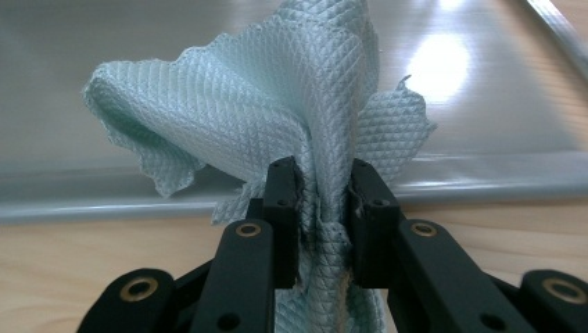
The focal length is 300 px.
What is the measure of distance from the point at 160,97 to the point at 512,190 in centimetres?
14.3

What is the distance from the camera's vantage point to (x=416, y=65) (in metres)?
0.172

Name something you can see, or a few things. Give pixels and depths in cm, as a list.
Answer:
- pale green cloth [278, 97]: 9.4 cm

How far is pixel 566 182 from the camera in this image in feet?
0.423

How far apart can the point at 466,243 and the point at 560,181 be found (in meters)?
0.055

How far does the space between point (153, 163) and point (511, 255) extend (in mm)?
136

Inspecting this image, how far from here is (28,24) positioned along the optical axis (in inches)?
8.27

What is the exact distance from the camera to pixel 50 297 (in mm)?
111

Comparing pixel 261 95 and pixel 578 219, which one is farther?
pixel 578 219

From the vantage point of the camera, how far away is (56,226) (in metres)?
0.126

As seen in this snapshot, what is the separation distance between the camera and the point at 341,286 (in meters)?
0.078

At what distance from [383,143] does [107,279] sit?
11.3 centimetres

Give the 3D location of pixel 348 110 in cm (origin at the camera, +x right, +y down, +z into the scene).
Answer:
(1.5, -1.5, 8.4)

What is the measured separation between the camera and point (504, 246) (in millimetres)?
115

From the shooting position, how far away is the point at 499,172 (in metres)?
0.132

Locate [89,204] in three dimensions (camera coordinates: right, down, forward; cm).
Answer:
(-8.9, 1.7, 13.1)

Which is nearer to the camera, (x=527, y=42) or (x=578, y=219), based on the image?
(x=578, y=219)

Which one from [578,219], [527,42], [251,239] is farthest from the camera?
[527,42]
